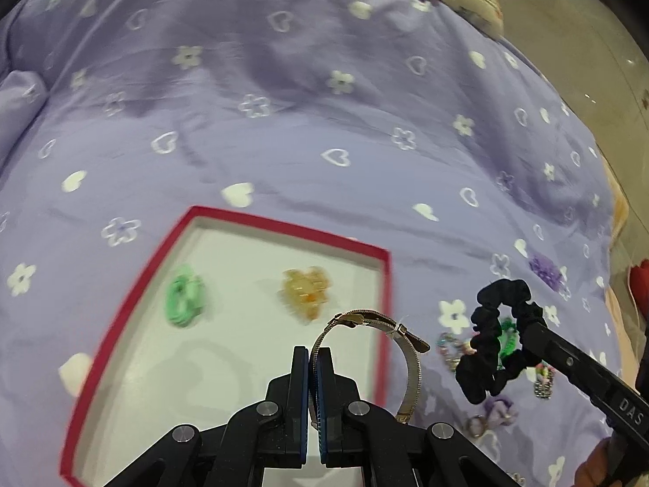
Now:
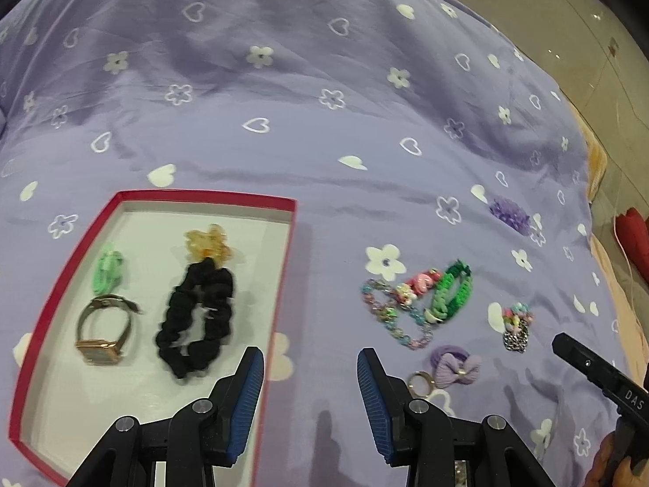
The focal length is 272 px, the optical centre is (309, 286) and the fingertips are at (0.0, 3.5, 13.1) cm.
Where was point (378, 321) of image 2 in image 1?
[449, 371]
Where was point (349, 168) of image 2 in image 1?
[422, 217]
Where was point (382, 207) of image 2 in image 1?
[451, 261]
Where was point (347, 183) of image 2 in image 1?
[422, 234]
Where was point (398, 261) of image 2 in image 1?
[464, 316]
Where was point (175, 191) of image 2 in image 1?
[260, 218]
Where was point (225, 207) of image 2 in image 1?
[314, 245]
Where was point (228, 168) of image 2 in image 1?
[311, 200]
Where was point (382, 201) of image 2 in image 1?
[451, 255]
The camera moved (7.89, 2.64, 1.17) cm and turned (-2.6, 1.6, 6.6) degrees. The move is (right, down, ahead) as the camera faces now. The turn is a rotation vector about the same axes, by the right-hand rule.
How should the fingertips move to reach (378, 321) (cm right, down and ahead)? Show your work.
Match in image 1: (449, 371)
Lens distortion: too large to triangulate
Estimated depth ≈ 22.5 cm
Right of the camera = (x - centre x) * depth / focal length = (378 - 309) * 22.5 / 272 = 5.7 cm
Down from the camera = (y - centre y) * depth / focal length = (321 - 286) * 22.5 / 272 = 2.9 cm
Offset = (right, down, depth) - fingertips = (5.7, 2.9, 22.5) - (0.0, 3.5, 13.1) = (5.7, -0.6, 9.4) cm
Would closing now pinch that exact spot? no
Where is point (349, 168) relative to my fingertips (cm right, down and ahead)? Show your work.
Match in image 1: (422, 217)
Lens distortion: too large to triangulate
Estimated depth ≈ 31.9 cm
Right of the camera ≈ 5.0 cm
Down from the camera ≈ -14.9 cm
Offset = (right, down, depth) - fingertips = (5.0, -14.9, 31.9) - (0.0, 3.5, 13.1) = (5.0, -18.4, 18.8) cm
Would closing now pinch that exact spot? no
